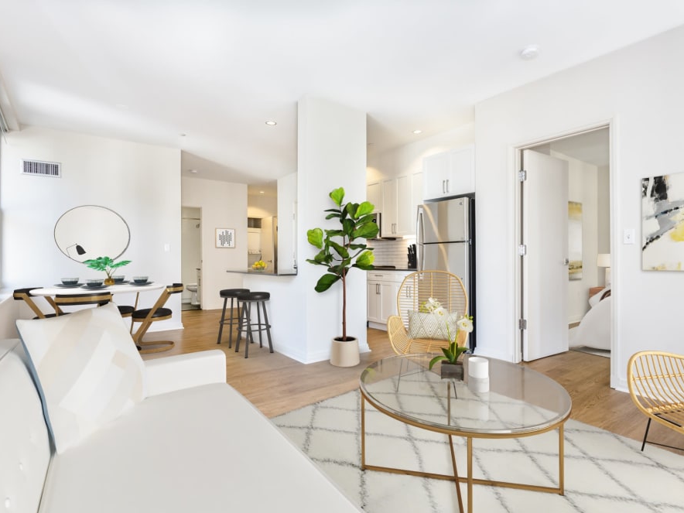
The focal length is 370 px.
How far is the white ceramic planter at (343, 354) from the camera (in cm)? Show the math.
Opposite edges: (347, 337), (347, 367)
Actual size ≈ 29.7 cm
Size in the image = 367 - 337 = 30 px
Distance = focal length · actual size / size in the image = 370 · 29.7 / 30 = 366.3 cm
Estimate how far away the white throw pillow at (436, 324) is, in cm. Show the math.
Opposite edges: (408, 325), (457, 326)
Actual size ≈ 38.6 cm
Size in the image = √((457 - 408)² + (326 - 325)²) = 49 px
Distance = focal length · actual size / size in the image = 370 · 38.6 / 49 = 291.5 cm
